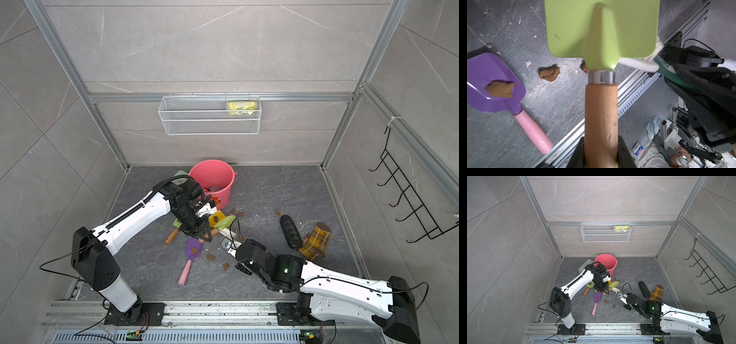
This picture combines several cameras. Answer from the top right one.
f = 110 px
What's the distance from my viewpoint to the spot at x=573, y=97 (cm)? around 26.7 cm
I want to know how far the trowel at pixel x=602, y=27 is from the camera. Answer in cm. around 5.9 cm
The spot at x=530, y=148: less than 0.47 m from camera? yes
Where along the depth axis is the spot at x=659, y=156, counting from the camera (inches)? around 36.2 in
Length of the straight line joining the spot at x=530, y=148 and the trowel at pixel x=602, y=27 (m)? around 0.304 m
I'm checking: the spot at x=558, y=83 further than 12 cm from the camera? yes
